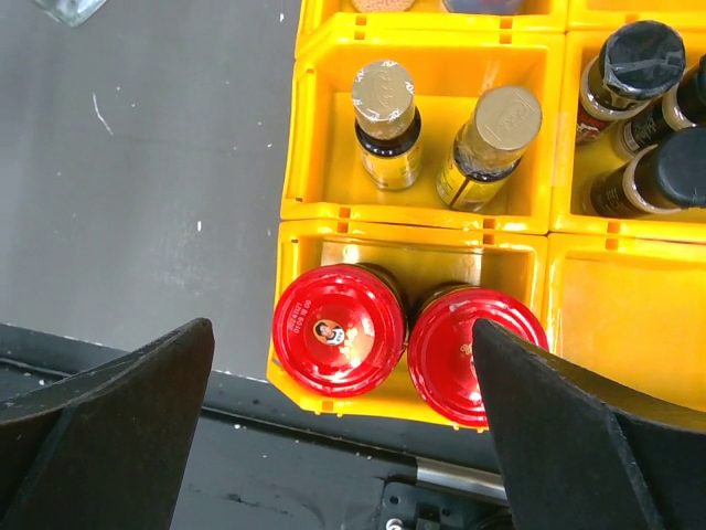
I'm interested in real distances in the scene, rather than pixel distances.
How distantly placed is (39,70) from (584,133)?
45.6 cm

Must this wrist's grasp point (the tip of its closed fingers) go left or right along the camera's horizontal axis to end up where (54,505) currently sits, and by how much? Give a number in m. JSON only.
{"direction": "left", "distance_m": 0.044}

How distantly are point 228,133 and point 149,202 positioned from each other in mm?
92

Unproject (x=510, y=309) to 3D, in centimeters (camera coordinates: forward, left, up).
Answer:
(20.0, -7.3, -1.9)

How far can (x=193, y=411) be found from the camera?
0.129m

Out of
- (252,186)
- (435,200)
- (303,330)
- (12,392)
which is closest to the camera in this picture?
(303,330)

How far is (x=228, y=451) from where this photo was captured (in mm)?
360

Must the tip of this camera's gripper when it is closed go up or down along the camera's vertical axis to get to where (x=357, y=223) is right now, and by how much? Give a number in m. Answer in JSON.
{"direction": "up", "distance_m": 0.048}

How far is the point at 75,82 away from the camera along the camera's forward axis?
381 mm

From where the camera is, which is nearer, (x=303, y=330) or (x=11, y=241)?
(x=303, y=330)

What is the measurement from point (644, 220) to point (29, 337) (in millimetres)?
513

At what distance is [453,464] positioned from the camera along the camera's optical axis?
13.60 inches

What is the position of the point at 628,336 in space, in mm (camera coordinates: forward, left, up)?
(318, -205, -50)

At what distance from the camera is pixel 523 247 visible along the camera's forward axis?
0.840 ft

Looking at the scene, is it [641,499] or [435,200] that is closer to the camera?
[641,499]

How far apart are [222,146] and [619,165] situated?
1.023 feet

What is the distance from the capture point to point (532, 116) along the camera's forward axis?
7.18 inches

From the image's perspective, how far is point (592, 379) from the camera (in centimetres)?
9.3

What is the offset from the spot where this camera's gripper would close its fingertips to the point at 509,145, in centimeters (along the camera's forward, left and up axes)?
(3.5, -7.0, 7.3)

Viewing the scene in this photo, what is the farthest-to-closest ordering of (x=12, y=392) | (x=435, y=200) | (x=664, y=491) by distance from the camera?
1. (x=12, y=392)
2. (x=435, y=200)
3. (x=664, y=491)

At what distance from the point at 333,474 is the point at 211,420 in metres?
0.112

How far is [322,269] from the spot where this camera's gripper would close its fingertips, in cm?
6.8

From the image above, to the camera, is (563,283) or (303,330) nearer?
(303,330)

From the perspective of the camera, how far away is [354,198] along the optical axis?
13.64 inches

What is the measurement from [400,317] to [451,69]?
0.183 meters

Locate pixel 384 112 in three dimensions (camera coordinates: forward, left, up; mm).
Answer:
(190, -14, 69)

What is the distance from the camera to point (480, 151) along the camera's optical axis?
0.199 m
